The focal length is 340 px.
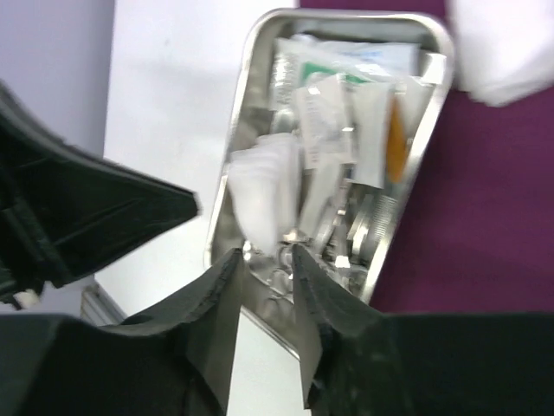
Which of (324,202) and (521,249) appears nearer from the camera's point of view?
(521,249)

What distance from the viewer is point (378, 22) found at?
0.669 ft

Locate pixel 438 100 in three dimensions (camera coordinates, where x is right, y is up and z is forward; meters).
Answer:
(0.083, 0.057, 0.176)

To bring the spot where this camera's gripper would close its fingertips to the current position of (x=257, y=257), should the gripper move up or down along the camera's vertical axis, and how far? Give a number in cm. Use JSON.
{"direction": "down", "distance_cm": 2.6}

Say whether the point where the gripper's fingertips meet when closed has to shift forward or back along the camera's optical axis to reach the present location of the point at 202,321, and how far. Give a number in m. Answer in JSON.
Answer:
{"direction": "back", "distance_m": 0.072}

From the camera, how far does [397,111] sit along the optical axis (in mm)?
220

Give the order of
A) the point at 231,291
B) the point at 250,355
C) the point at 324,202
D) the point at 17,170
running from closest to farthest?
the point at 231,291, the point at 17,170, the point at 324,202, the point at 250,355

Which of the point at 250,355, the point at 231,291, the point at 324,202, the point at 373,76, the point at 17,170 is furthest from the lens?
the point at 250,355

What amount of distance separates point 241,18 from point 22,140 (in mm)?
249

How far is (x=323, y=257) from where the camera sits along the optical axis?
27.1cm

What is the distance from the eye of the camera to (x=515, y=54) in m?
0.177

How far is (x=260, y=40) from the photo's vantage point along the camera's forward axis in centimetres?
26.2

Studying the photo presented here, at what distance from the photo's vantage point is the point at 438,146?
22.0 cm

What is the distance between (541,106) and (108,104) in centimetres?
52.6

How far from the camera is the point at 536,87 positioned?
17.7cm

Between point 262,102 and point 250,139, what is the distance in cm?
3.3

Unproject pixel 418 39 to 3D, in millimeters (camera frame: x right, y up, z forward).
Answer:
(85, 103, 205)

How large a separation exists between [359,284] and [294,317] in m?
0.072

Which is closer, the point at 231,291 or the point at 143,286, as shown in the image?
the point at 231,291

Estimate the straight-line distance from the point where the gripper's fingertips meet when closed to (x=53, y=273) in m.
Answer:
0.106

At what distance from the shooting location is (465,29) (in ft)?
0.626

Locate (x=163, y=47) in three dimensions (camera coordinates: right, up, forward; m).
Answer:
(-0.140, 0.198, 0.413)

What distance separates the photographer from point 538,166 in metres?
0.187

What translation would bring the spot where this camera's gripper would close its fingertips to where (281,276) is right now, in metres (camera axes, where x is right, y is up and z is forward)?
(0.008, -0.039, 0.155)

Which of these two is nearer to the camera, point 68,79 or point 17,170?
point 17,170

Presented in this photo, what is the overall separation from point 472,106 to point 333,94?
0.298ft
